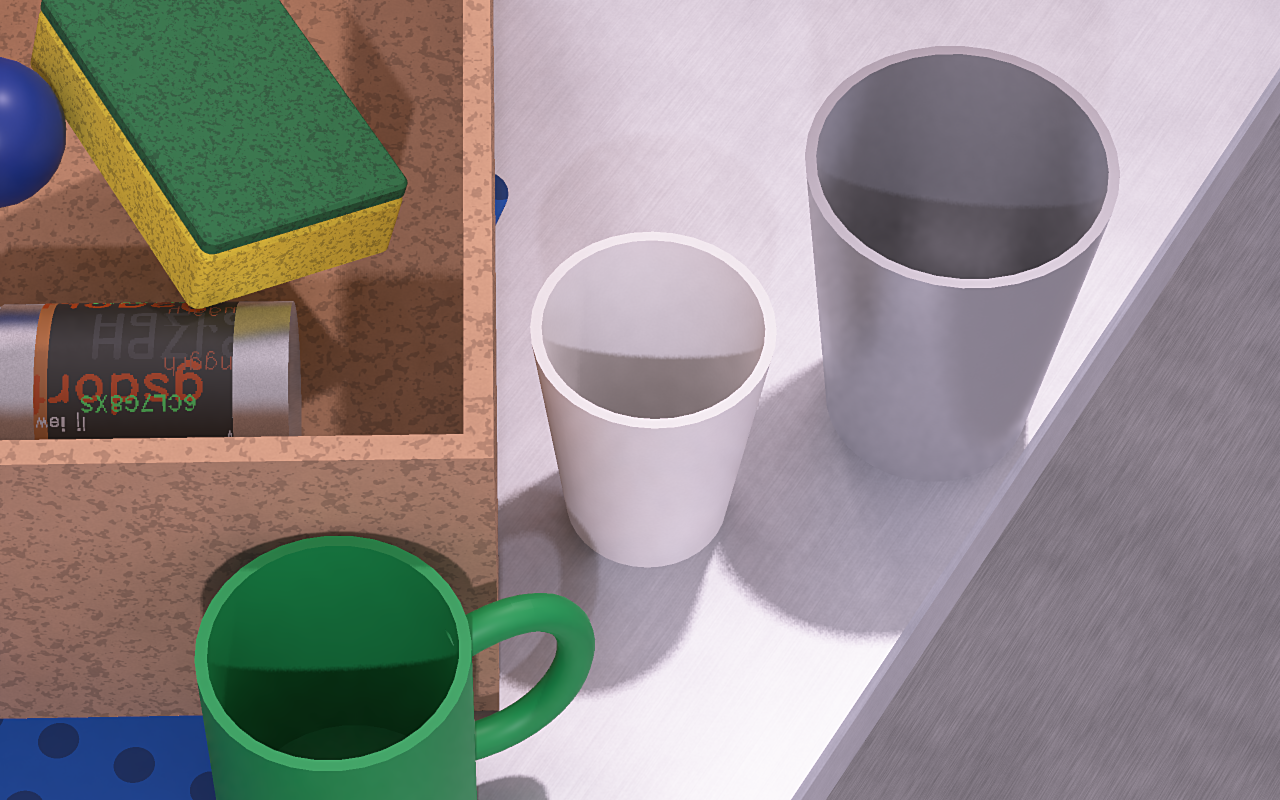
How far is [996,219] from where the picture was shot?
0.966 m

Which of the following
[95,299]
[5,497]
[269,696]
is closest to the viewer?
[5,497]

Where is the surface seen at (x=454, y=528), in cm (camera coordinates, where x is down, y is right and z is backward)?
(3.2, -4.6, -85.2)

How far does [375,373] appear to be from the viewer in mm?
987

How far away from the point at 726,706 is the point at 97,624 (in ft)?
0.565

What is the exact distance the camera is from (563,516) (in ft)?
3.160

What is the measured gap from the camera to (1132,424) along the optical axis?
203.0cm

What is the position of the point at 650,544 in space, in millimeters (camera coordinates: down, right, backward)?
(40, 3, -941)

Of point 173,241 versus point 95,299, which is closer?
point 173,241

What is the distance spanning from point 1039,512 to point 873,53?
0.953 metres

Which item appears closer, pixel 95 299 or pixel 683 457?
pixel 683 457

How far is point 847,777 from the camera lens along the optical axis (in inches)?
74.19

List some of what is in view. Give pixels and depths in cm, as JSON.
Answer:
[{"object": "cup", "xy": [650, 362], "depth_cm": 95.4}]

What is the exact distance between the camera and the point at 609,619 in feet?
3.095

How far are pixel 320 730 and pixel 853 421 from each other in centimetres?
17.5

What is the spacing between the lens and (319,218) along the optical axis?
0.931 meters

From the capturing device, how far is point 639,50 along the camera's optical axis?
3.500ft

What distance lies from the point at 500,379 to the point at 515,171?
0.079 meters
